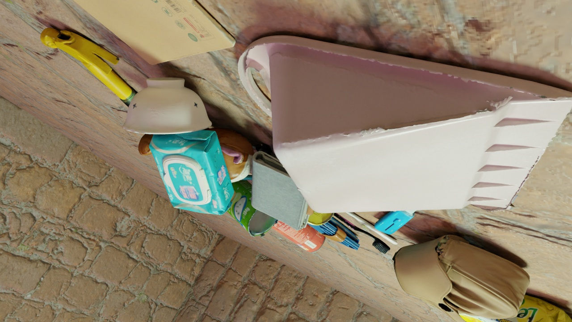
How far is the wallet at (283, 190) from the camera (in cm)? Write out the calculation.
Endpoints: (253, 155), (303, 228)
Real size ≈ 13.4 cm
Size in the image = √((303 - 253)² + (228 - 155)²) = 88 px
Focal length ≈ 410 px
Depth = focal length × real size / size in the image = 410 × 13.4 / 88 = 62.4 cm
